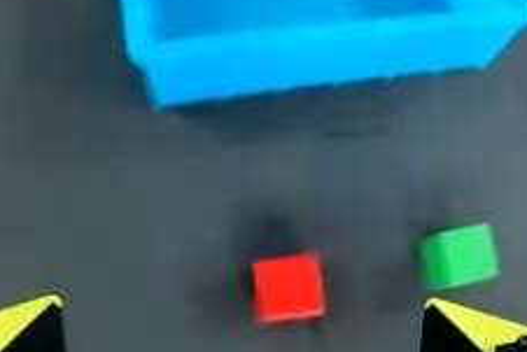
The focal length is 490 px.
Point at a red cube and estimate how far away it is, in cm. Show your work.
Pixel: (285, 283)
Edges: (254, 292), (322, 284)
Size in the image = sqrt((322 - 254)**2 + (292 - 284)**2) = 68 px
Actual size ~ 3.3 cm
Depth = focal length * actual size / size in the image = 490 * 3.3 / 68 = 23.8 cm
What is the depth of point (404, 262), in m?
0.26
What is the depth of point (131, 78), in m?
0.30
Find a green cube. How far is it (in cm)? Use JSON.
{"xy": [458, 255], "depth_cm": 23.4}
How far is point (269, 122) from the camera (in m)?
0.29
